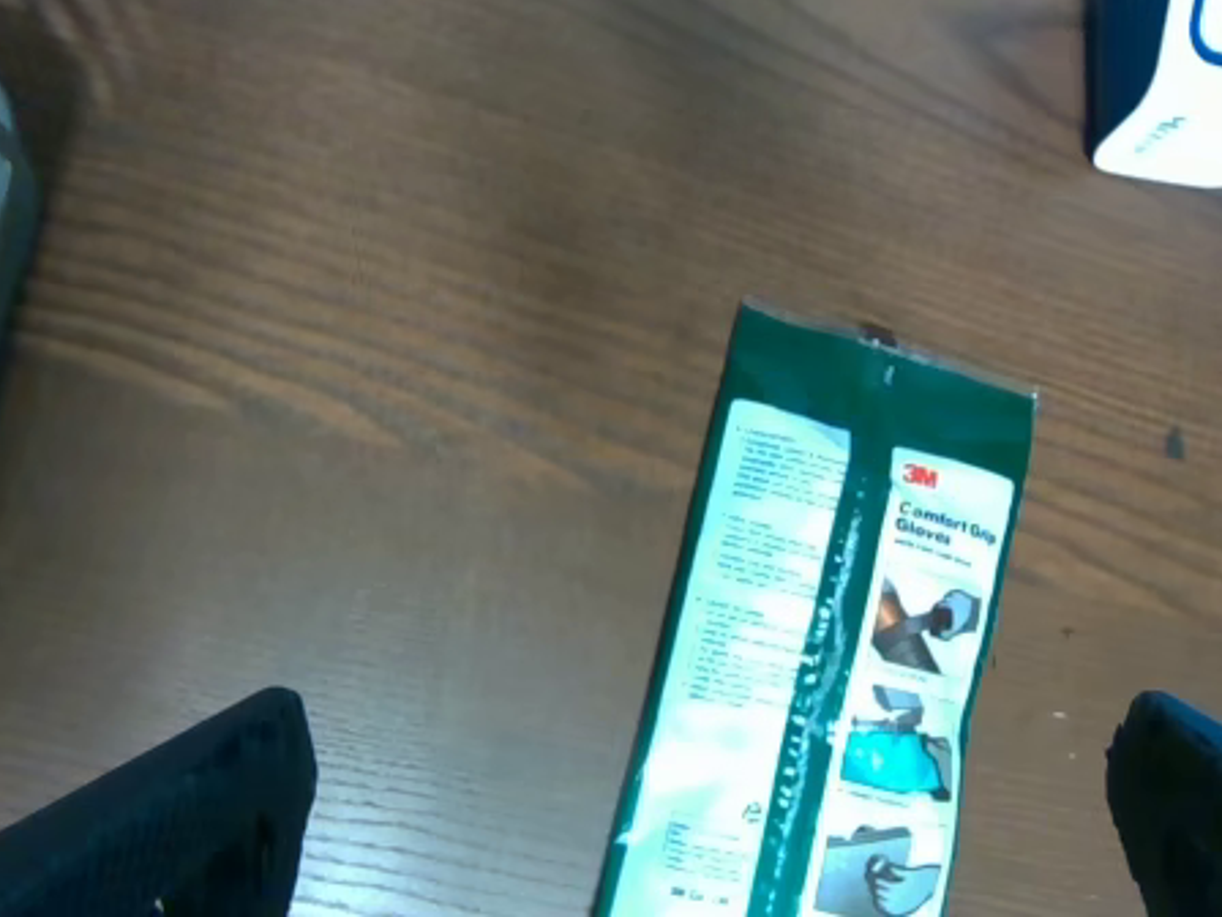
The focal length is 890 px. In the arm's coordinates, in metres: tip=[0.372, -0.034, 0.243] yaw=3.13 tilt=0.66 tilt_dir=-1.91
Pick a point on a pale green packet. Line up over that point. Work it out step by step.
Pale green packet: pixel (803, 735)
Where the gripper would land: (536, 620)
Error right in the image ≈ 0.103 m
Error up in the image ≈ -0.044 m
Image right, in the arm's axes = (cos(yaw), sin(yaw)) = (cos(3.13), sin(3.13)) = (-1.000, 0.012)
Image up, in the arm's axes = (-sin(yaw), cos(yaw)) = (-0.012, -1.000)
Move = error right * image right + error up * image up = 0.103 * (-1.000, 0.012) + (-0.044) * (-0.012, -1.000) = (-0.102, 0.045) m
New position = tip + move = (0.372, -0.034) + (-0.102, 0.045) = (0.270, 0.011) m
Length of the move = sqrt((-0.102)^2 + 0.045^2) = 0.111 m
Lined up already (within 0.02 m)? 0.111 >= 0.02, so no
